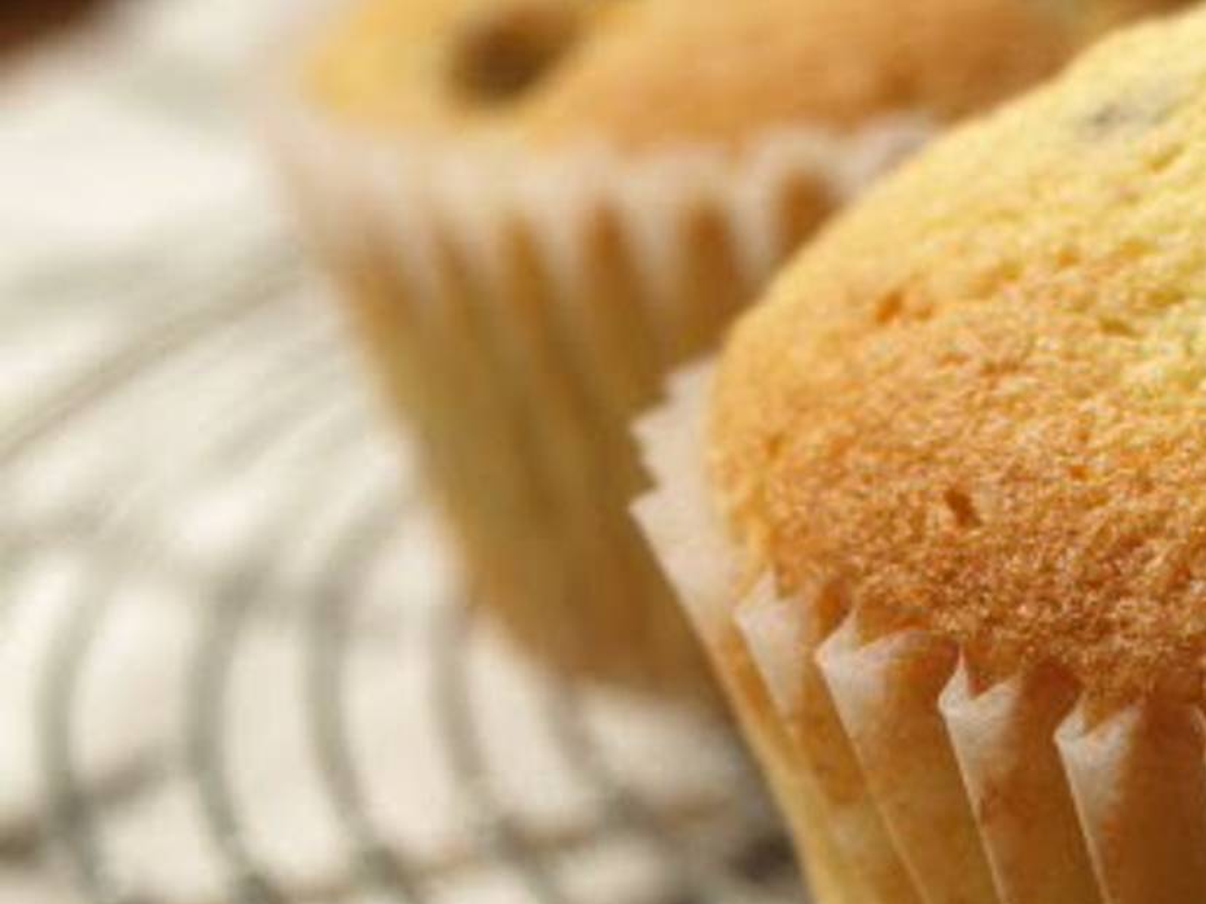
* **the point at (715,255) to the white paper cupcake liner @ (557,334) dist:** 14mm.
* **the white paper cupcake liner @ (557,334) depth from viewpoint:** 259mm.
* **the point at (204,569) → the point at (829,471) length:** 117mm.
* **deeper object, the point at (204,569) vs the point at (715,255):** The point at (204,569).
* **front-most of the point at (586,763), the point at (829,471):** The point at (829,471).
